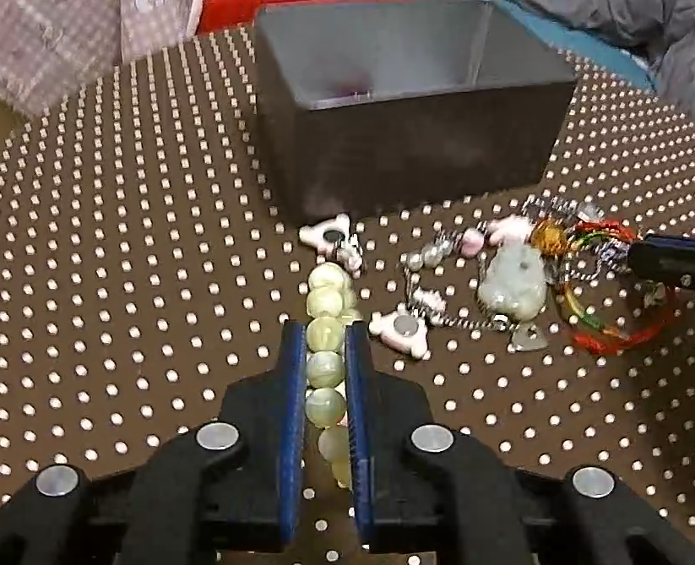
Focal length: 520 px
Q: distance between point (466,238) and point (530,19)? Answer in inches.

43.2

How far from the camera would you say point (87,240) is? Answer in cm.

21.9

